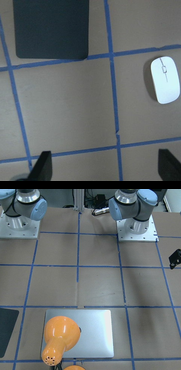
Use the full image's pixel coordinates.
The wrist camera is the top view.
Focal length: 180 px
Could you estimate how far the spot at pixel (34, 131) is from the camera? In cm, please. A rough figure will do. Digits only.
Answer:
42
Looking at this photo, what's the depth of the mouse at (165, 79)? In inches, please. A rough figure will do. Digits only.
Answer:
16
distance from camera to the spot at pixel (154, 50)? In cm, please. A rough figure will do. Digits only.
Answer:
39
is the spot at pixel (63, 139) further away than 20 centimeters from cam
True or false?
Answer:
true
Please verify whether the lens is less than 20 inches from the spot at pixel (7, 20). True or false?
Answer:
true
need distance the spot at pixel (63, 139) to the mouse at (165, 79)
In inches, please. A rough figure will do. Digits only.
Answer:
11
